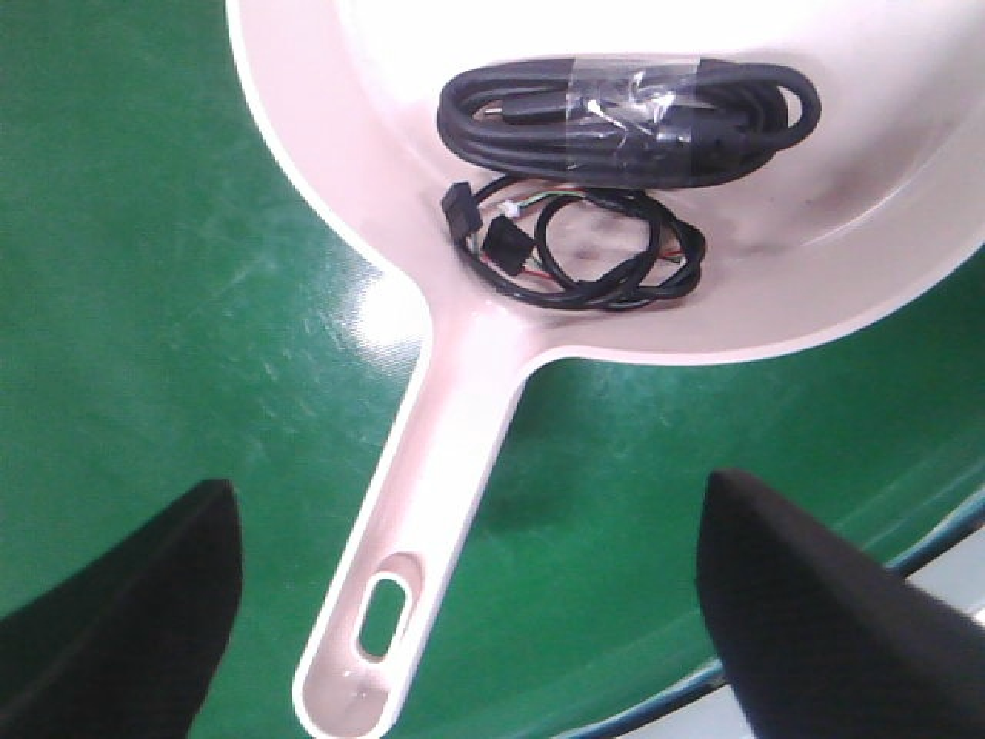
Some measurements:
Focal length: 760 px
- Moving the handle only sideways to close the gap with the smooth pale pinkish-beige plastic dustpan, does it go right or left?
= right
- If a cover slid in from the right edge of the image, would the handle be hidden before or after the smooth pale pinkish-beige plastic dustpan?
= after
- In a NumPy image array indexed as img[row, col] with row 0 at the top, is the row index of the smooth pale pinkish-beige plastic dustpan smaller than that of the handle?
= yes
